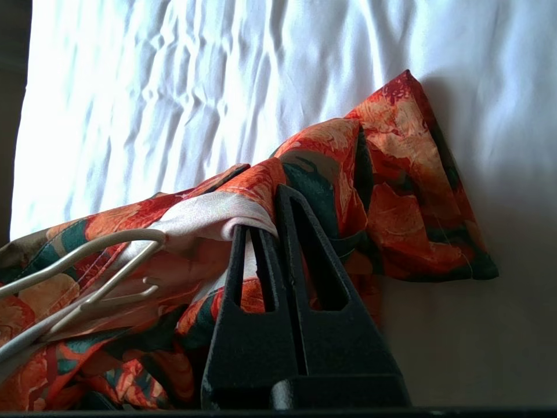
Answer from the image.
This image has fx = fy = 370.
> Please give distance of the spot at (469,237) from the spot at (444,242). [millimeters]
16 mm.
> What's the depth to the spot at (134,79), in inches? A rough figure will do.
19 in.
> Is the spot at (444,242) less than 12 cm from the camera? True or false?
False.
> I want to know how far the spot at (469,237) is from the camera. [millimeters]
248 mm.
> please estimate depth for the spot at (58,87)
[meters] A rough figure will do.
0.57 m.
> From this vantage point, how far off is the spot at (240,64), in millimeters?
382 mm.
